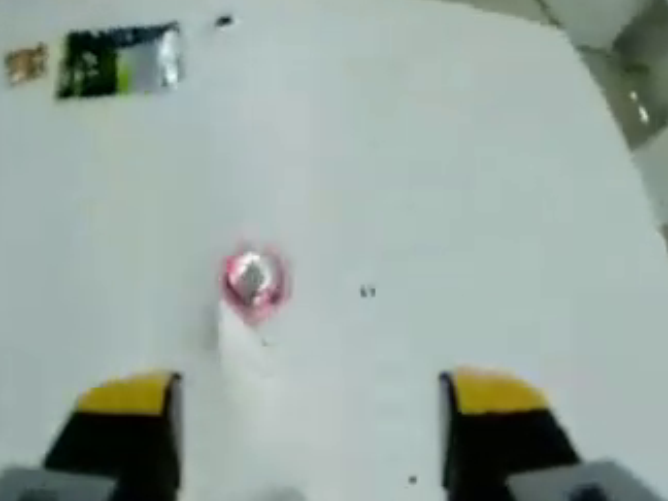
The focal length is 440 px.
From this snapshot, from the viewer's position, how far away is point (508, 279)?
0.481 metres

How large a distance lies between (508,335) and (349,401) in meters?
0.198

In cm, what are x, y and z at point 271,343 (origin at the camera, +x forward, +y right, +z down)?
(38.6, -5.6, 8.6)

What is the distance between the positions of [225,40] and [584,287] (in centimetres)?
57.5

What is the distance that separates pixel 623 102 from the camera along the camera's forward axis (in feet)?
6.946

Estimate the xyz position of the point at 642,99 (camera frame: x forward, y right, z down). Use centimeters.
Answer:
(221.8, 208.8, -90.2)

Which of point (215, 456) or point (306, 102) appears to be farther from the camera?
point (306, 102)

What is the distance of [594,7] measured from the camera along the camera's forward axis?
1836 millimetres

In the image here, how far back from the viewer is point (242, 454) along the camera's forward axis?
34.6cm

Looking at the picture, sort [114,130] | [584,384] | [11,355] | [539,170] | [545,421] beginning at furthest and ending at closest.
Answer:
[539,170] > [584,384] > [114,130] > [11,355] > [545,421]

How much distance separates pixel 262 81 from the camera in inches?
18.93

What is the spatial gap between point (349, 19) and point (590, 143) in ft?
1.481

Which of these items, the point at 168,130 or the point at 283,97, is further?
the point at 283,97

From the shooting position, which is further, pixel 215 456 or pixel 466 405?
pixel 215 456

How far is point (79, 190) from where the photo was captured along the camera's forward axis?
0.375 meters

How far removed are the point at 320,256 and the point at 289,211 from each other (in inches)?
2.20

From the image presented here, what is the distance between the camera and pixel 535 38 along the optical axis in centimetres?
69.6

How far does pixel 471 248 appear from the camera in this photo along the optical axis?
0.481 meters

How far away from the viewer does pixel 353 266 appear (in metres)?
0.433

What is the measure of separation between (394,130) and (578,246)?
0.305 metres

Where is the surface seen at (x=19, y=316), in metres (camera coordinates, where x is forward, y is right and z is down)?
(0.320, -0.287, 0.073)

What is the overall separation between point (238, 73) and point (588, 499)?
516 millimetres

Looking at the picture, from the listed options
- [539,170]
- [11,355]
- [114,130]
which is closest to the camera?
[11,355]
